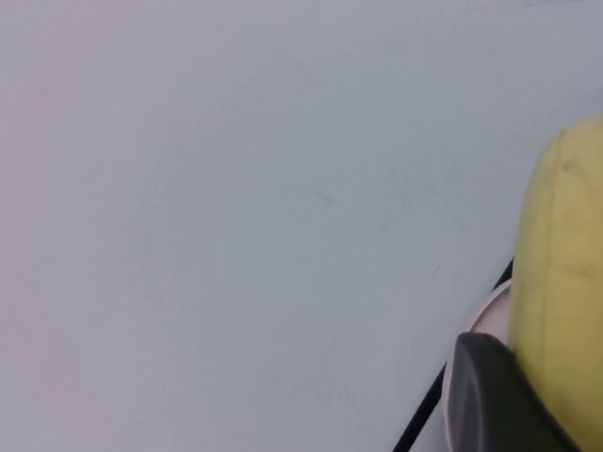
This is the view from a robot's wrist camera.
What depth does the camera see the point at column 355, row 115 at (meters)? Roughly is fine.
0.44
Can you estimate how far the point at column 264, row 384 is from the point at column 71, row 59 (meters)? Roughly is fine.
0.26
Is the camera more than 0.17 m away from the point at column 283, row 141?
Yes
Please tell me the depth of the point at column 264, row 384 as seen from the camera. Use meters. Roughly is fine.
0.41
Along the viewing direction, how far away is the point at column 363, row 354 (meters)? Roughly is fine.
0.44
